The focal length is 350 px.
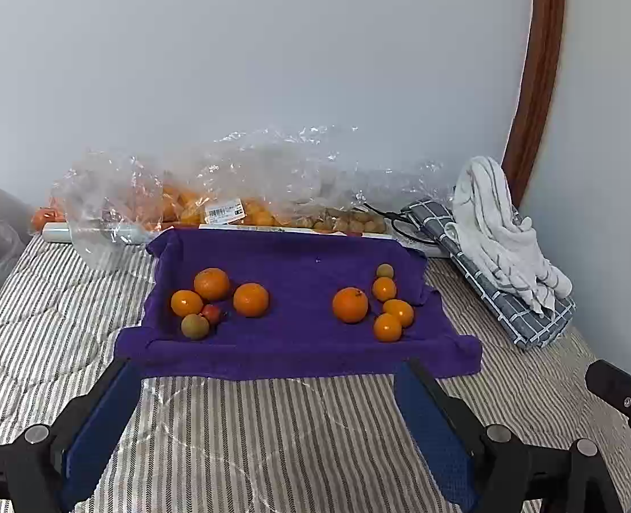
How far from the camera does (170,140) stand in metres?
0.528

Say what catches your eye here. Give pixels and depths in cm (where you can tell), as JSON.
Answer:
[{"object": "checked cloth", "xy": [504, 308], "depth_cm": 44.9}, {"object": "brownish round fruit", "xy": [195, 327], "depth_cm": 33.5}, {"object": "purple towel", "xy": [302, 337]}, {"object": "small brownish fruit", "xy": [385, 271], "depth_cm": 48.2}]

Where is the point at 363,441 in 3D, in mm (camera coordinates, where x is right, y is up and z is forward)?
(49, -168, 290)

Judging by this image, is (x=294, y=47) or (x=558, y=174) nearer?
(x=294, y=47)

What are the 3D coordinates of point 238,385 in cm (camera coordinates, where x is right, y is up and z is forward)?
(-7.2, -12.4, 31.7)

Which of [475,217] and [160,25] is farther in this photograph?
[475,217]

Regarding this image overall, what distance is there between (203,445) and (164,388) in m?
0.071

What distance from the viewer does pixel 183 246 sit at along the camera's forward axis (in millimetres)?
440

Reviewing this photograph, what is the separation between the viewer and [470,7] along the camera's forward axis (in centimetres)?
51.2

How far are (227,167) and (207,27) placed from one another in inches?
9.30

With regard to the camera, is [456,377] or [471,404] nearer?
[471,404]

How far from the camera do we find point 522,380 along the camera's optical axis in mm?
381

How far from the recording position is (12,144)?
1.416ft

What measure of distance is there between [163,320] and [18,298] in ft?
0.716

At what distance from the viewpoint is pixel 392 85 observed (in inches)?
22.66

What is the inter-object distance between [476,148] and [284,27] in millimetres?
477

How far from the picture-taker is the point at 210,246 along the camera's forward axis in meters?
0.455

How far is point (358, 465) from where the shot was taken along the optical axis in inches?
10.55
